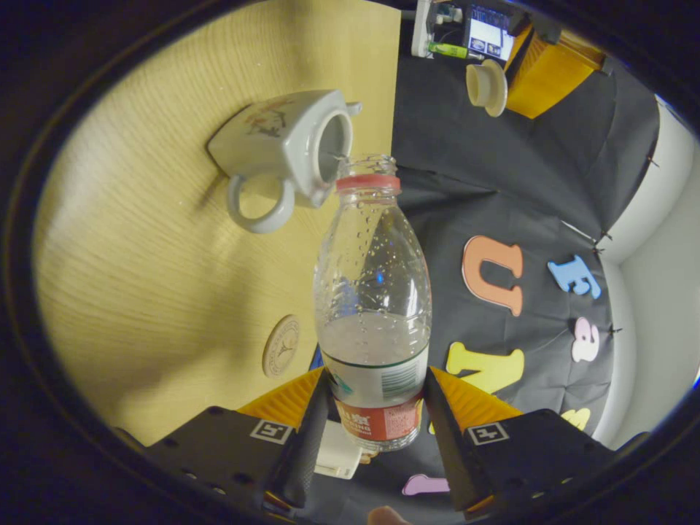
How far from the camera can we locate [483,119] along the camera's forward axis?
2.200 ft

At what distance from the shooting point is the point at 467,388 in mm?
99

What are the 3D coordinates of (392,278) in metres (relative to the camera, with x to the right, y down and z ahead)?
(0.019, 0.007, 0.103)

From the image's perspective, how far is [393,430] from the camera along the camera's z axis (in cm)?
11.0

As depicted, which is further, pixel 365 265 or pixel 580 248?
pixel 580 248

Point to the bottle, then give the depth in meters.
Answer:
(373, 305), 0.103 meters

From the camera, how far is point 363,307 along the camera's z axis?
0.103 metres

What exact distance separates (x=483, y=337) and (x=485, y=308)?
0.106 m

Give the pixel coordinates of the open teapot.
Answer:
(281, 143)

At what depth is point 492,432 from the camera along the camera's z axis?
0.178 ft

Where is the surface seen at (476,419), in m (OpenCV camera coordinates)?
(0.052, 0.075, 0.070)

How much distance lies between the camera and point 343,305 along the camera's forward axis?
106mm

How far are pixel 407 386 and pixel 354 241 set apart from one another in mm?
88

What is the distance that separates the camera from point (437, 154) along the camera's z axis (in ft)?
2.563

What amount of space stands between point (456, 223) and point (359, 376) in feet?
2.402

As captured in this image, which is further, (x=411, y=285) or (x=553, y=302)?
(x=553, y=302)

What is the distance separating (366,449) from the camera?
0.381ft

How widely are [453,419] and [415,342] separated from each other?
0.047 metres

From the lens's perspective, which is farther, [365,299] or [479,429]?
[365,299]
